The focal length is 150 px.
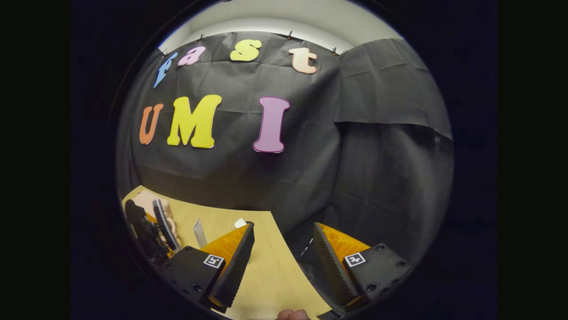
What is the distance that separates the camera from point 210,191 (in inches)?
29.95

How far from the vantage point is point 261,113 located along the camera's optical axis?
28.86 inches

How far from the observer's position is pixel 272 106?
2.380 ft

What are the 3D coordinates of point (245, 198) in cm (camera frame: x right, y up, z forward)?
(-20.8, -16.0, 82.0)

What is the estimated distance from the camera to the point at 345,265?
6.2 cm

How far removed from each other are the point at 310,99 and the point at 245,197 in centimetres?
78.5

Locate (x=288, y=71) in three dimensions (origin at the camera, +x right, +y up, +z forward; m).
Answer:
(0.046, 0.735, 0.713)

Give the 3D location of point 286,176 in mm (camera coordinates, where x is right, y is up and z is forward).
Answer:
(31, -17, 865)

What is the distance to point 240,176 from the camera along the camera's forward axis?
783mm

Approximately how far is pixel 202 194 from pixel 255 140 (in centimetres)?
46.4

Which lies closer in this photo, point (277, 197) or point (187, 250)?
point (187, 250)

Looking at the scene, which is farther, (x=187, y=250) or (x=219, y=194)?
(x=219, y=194)

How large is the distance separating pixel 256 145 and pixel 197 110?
415mm

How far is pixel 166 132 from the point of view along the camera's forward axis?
0.61 metres

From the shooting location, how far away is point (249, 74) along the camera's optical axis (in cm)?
65.9

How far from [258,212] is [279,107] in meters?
0.70

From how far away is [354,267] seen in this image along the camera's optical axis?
0.06m

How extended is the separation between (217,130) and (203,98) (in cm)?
24.9

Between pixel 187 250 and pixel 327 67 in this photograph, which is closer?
pixel 187 250

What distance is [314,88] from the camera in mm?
776

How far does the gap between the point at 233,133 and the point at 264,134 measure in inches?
6.53
